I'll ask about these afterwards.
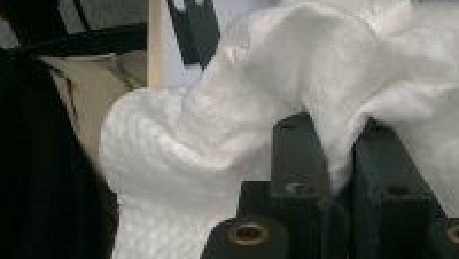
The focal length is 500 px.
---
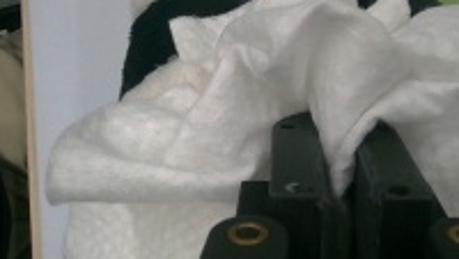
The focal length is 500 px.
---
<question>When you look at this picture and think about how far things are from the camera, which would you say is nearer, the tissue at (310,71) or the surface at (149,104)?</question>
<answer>The tissue at (310,71).</answer>
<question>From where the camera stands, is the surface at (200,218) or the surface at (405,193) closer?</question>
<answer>The surface at (405,193).</answer>
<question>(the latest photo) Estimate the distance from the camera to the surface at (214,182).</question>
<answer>4.3 in.</answer>
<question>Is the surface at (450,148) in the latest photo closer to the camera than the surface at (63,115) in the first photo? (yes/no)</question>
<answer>Yes.</answer>
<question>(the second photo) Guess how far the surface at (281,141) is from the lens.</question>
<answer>3.7 in.</answer>
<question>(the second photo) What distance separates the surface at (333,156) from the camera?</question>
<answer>3.9 in.</answer>
